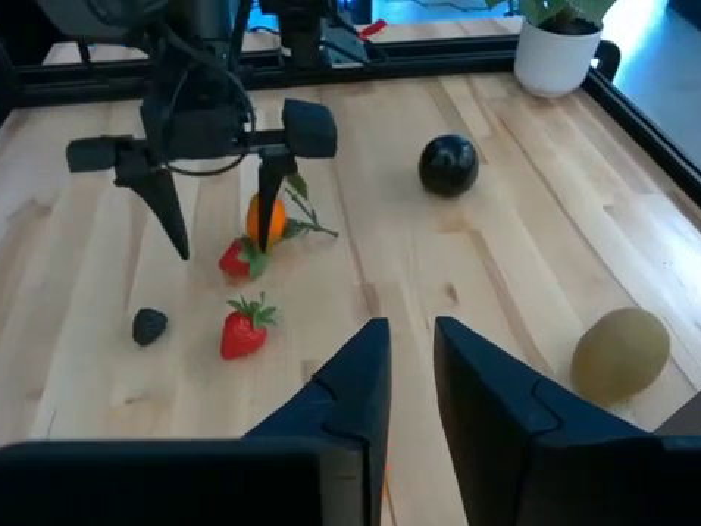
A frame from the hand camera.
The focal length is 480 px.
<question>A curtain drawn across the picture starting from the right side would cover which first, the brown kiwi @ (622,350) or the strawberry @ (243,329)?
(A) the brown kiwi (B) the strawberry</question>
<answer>A</answer>
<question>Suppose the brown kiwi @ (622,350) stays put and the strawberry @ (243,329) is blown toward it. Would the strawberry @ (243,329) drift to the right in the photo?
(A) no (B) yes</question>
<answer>B</answer>
